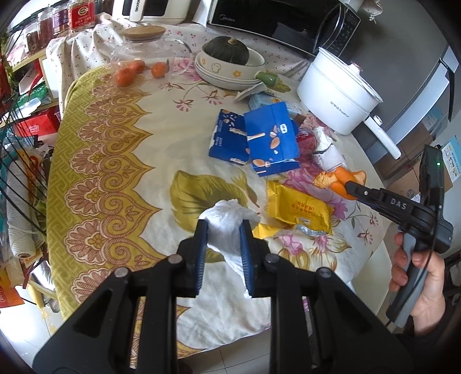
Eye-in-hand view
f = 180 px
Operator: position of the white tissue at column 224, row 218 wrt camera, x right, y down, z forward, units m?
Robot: (0.001, 0.026, 0.120)
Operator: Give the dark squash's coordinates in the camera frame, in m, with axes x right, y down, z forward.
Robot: (0.004, -0.271, 0.288)
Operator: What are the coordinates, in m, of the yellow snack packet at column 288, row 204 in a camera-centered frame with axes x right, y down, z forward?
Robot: (0.097, 0.034, 0.247)
